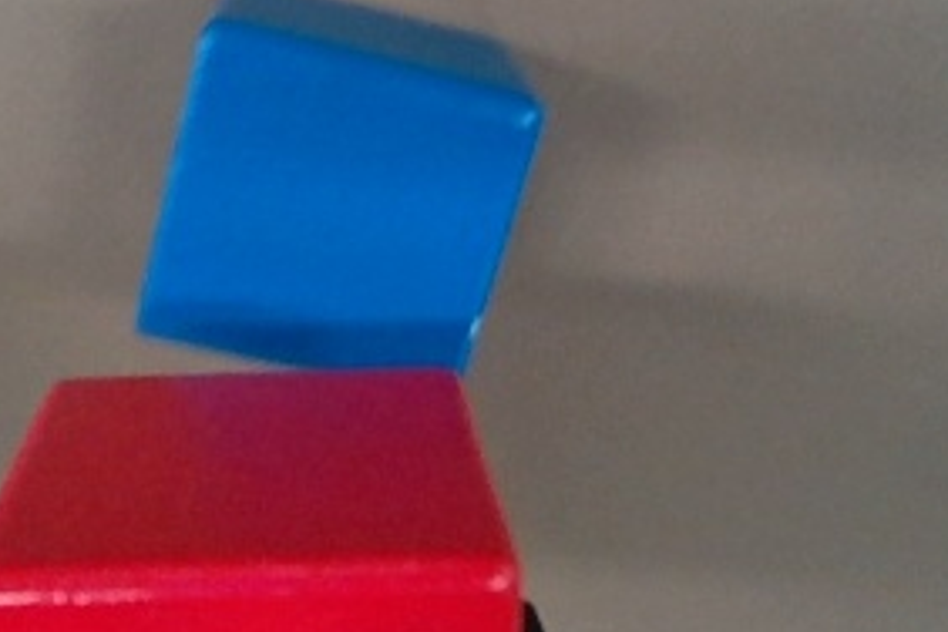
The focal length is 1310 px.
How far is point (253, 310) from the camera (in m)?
0.194
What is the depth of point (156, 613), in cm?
11.8
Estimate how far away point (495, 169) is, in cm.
18.7
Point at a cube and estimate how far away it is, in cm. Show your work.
Position in the image: (354, 156)
Endpoints: (177, 151), (508, 227)
Size in the image = √((508 − 177)² + (227 − 151)²) = 340 px
Real size ≈ 4.9 cm
Depth = focal length × real size ÷ size in the image = 1310 × 4.9 ÷ 340 = 18.9 cm
